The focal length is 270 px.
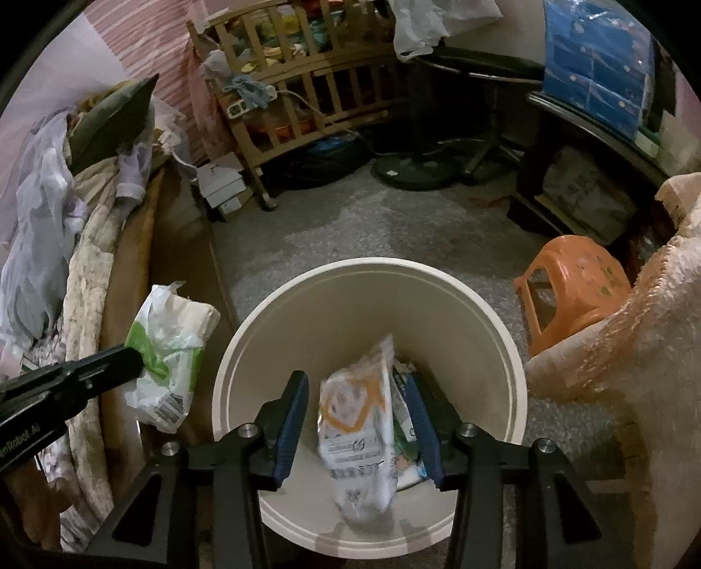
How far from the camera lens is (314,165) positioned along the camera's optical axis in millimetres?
918

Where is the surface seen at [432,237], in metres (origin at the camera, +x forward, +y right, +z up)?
(0.763, 0.237, 0.219)

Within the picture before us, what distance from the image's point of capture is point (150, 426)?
13.3 cm

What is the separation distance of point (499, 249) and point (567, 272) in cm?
30.9

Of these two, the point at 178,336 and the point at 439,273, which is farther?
the point at 439,273

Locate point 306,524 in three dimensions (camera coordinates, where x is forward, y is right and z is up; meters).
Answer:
(0.158, -0.036, -0.165)

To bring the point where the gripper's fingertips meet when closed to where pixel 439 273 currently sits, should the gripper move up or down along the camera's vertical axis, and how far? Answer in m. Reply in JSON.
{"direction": "up", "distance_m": 0.071}

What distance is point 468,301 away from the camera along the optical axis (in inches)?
8.89

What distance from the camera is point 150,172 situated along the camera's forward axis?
16.21 inches

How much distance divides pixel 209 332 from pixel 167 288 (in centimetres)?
4.1

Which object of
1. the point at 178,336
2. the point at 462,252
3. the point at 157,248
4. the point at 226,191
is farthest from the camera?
the point at 226,191

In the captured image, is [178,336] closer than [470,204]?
Yes

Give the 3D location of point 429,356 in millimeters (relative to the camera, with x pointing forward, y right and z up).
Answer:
(345, 101, -62)

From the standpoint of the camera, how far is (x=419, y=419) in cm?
9.4

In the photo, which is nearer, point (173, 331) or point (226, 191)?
point (173, 331)

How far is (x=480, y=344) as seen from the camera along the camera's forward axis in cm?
22.8

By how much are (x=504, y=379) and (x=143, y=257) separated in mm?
391

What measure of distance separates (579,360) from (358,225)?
0.747 m

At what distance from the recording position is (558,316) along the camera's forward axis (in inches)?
16.27

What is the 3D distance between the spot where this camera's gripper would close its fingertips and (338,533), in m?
0.138

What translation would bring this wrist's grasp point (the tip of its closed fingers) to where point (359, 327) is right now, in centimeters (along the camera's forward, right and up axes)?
(19.9, 0.8, 1.6)

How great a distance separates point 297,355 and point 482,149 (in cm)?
102.9

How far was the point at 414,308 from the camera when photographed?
28.9 centimetres

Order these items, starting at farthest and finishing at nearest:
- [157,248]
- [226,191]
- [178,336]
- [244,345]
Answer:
[226,191]
[157,248]
[244,345]
[178,336]

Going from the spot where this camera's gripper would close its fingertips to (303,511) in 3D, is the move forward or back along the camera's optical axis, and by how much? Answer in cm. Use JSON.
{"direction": "forward", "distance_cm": 5.1}

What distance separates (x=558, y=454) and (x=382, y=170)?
105.7cm

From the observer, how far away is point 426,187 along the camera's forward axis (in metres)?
0.876
